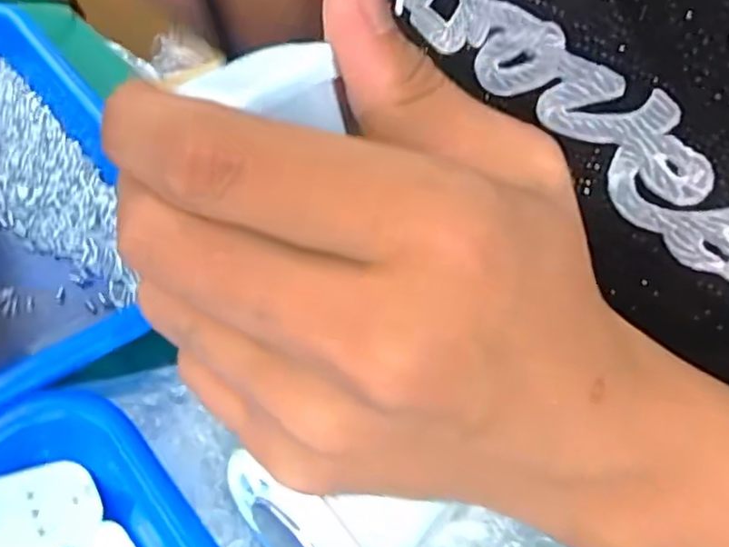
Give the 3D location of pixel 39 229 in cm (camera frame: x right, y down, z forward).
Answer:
(-14.4, -2.0, 25.3)

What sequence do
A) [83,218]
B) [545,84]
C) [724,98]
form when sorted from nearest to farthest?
[724,98] → [545,84] → [83,218]

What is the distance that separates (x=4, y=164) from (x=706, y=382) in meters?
0.289

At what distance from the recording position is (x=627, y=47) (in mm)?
164

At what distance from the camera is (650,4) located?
0.500 ft

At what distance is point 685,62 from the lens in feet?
0.496

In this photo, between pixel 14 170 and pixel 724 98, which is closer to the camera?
pixel 724 98

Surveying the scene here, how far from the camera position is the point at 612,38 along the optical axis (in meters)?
0.166

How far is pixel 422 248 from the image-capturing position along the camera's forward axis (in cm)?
10.2

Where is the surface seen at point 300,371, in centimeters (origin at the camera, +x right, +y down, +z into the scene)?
(-1.2, 1.7, 10.8)

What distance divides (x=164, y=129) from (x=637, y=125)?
0.126 meters

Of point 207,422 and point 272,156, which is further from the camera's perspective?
point 207,422

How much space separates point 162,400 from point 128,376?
0.056 ft

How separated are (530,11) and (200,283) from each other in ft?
0.425

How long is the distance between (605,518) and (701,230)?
0.242 feet

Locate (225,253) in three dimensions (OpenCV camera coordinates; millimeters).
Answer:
(-25, -4, 105)

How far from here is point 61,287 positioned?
0.779ft

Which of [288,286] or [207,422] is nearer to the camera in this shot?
[288,286]

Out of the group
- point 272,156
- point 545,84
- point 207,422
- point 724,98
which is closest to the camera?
point 272,156

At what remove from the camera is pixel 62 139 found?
0.288 m

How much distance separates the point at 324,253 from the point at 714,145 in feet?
0.333

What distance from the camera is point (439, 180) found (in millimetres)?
107

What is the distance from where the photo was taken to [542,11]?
0.179 metres
